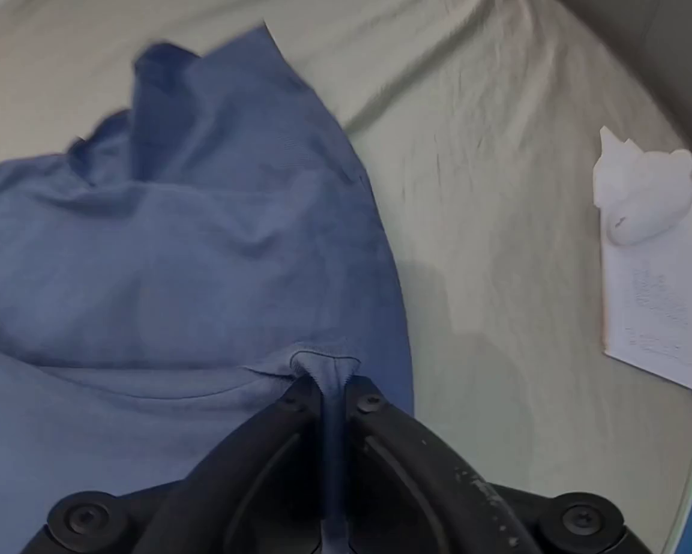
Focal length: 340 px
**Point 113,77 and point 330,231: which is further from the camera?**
point 113,77

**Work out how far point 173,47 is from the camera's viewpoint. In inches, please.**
8.4 inches

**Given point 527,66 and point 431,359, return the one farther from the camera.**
point 527,66

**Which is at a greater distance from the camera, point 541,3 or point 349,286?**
point 541,3

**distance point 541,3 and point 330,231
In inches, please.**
22.0 inches

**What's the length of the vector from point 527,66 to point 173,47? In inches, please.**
13.4 inches

